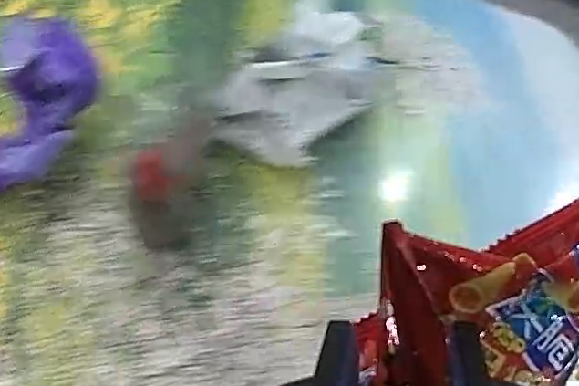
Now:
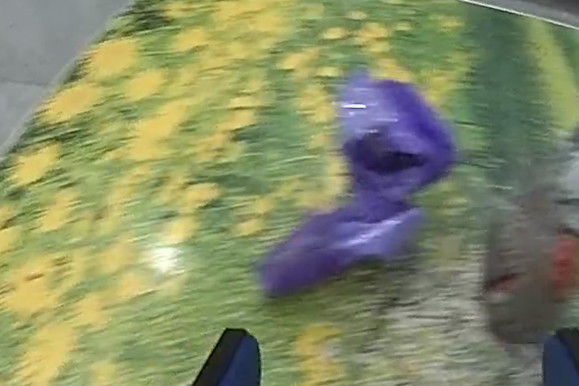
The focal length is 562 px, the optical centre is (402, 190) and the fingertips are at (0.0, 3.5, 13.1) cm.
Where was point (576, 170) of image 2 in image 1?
[234, 87]
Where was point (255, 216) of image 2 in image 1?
out of view
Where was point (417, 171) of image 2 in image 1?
[68, 97]
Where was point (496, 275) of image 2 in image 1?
[139, 187]
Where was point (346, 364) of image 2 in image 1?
[10, 273]
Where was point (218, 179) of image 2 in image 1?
out of view
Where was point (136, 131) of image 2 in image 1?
out of view
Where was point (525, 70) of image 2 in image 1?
out of view
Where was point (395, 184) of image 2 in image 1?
[51, 111]
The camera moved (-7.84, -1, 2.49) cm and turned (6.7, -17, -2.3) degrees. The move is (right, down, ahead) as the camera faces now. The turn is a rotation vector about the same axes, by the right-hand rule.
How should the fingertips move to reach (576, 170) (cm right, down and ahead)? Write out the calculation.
Same point in image 1: (234, 87)
Lens distortion: too large to triangulate
Depth ≈ 24.7 cm
Right of the camera ≈ 7.9 cm
Down from the camera ≈ -0.9 cm
From the fingertips = (right, down, depth) - fingertips = (7.9, -0.9, 24.7) - (0.0, 3.5, 13.1) = (7.9, -4.4, 11.6) cm
If I closed now, would that point be between the fingertips? no
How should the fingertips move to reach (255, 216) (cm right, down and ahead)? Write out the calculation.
Same point in image 1: out of view, so can't triangulate
Depth ≈ 22.8 cm
Right of the camera = (x - centre x) × depth / focal length = (255 - 402) × 22.8 / 562 = -6.0 cm
Down from the camera = (y - centre y) × depth / focal length = (216 - 190) × 22.8 / 562 = 1.1 cm
From the fingertips = (right, down, depth) - fingertips = (-6.0, 1.1, 22.8) - (0.0, 3.5, 13.1) = (-6.0, -2.4, 9.7) cm
If I closed now, would that point be between the fingertips? no
